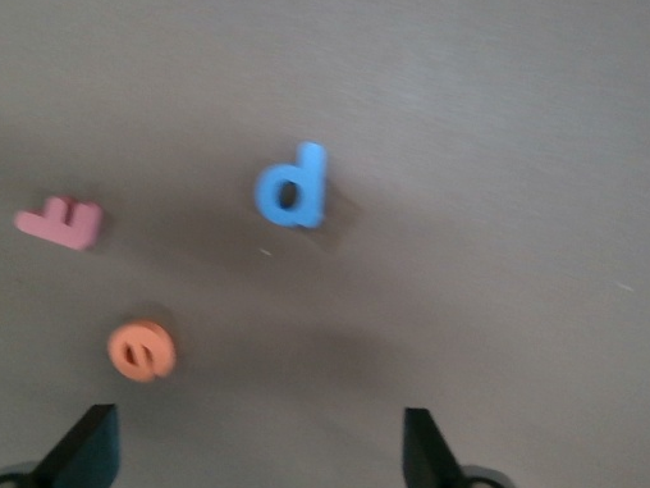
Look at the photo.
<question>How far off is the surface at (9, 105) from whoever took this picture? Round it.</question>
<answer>0.20 metres, roughly.</answer>
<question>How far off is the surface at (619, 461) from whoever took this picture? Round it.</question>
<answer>0.22 metres, roughly.</answer>
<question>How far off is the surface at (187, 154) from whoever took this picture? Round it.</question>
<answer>0.20 metres, roughly.</answer>
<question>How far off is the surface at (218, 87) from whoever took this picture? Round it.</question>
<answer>0.20 metres, roughly.</answer>
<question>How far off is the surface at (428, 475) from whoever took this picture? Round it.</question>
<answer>0.12 metres, roughly.</answer>
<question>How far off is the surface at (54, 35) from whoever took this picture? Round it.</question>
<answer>0.19 metres, roughly.</answer>
